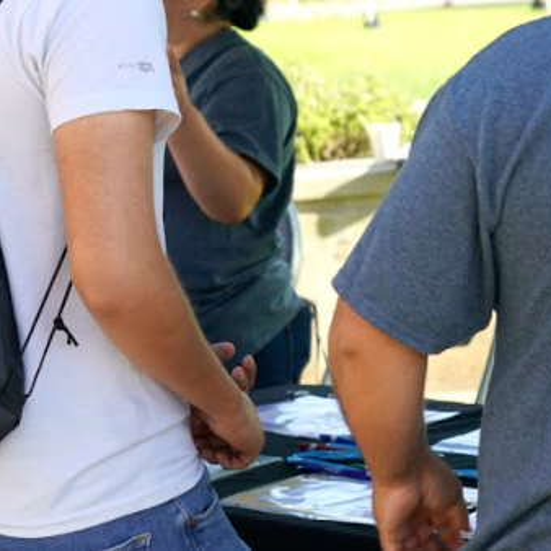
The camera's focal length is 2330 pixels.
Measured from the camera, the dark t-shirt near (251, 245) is 3.6 metres away.
